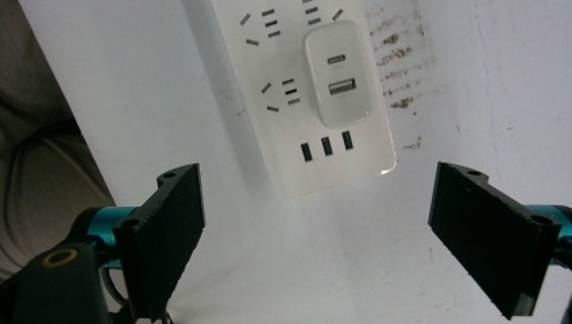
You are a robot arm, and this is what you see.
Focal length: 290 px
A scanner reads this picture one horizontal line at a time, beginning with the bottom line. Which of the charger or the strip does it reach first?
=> The strip
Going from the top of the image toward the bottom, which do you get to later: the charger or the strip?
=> The strip
